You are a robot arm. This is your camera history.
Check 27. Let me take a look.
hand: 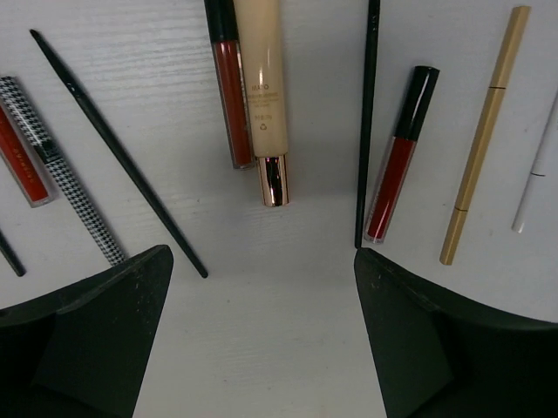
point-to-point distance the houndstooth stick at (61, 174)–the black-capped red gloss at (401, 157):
19.1 centimeters.
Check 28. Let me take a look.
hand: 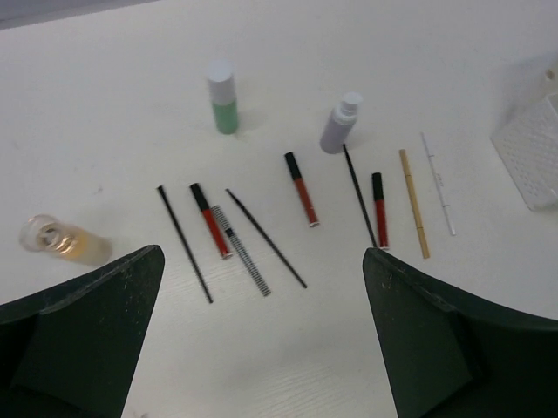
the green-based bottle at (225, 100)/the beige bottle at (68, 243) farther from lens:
The green-based bottle.
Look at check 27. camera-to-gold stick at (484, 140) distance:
19.9 centimeters.
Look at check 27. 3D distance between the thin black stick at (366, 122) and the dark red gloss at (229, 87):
7.8 centimeters.
